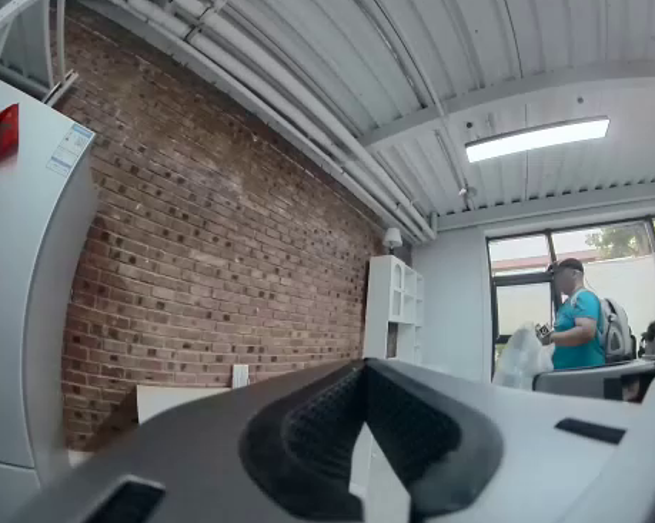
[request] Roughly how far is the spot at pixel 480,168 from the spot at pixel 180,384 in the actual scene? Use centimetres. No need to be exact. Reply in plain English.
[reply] distance from the spot at pixel 480,168 to the spot at pixel 180,384 is roughly 304 centimetres
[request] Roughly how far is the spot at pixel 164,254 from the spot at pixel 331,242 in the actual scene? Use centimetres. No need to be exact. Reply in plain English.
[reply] distance from the spot at pixel 164,254 to the spot at pixel 331,242 is roughly 124 centimetres
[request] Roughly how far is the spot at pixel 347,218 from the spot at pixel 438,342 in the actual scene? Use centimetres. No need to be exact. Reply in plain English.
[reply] distance from the spot at pixel 347,218 to the spot at pixel 438,342 is roughly 199 centimetres
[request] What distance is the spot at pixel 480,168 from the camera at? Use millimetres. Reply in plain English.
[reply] Seen from the camera, the spot at pixel 480,168 lies at a depth of 1870 millimetres.
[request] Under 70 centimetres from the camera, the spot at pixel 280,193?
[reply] Nope
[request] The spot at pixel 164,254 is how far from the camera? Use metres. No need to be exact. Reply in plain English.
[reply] Along the camera's viewing axis, the spot at pixel 164,254 is 0.96 metres out.
